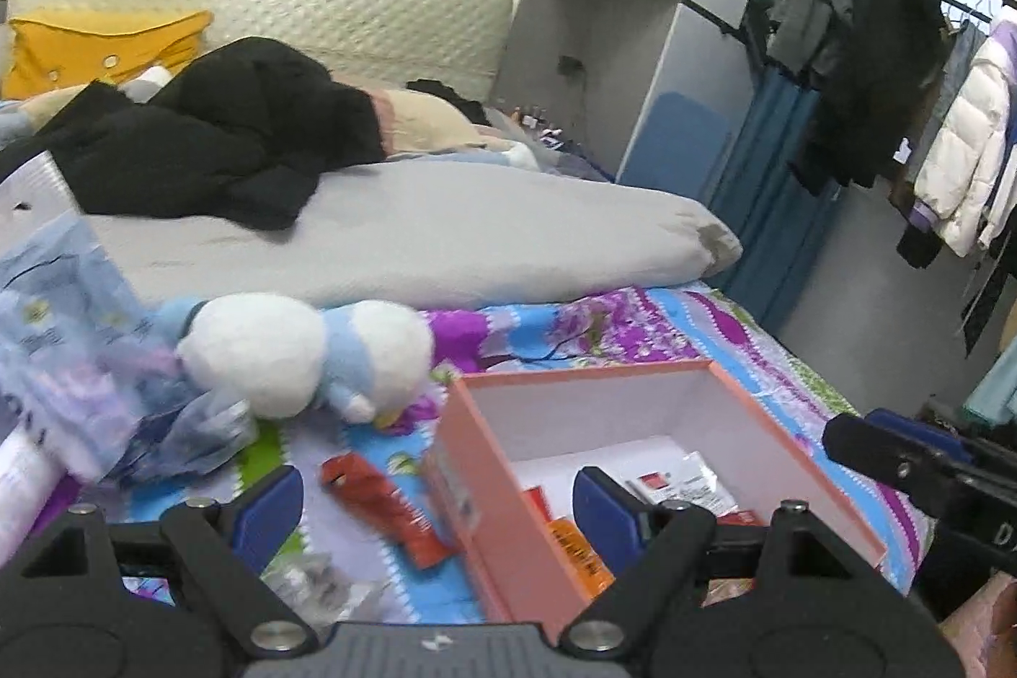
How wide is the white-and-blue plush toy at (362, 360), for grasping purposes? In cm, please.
10.3 centimetres
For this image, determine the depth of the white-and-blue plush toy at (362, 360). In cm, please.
47.6 centimetres
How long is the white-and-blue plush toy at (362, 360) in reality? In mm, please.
234 millimetres
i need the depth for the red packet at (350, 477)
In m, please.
0.428 metres
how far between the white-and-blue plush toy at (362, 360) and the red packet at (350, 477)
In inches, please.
4.2 inches
